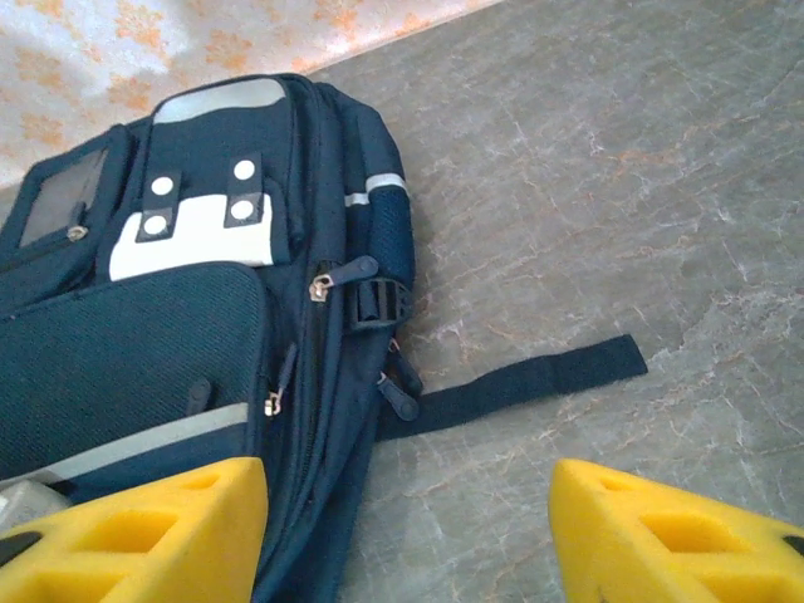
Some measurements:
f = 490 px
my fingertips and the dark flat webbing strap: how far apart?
Distance is 20.7cm.
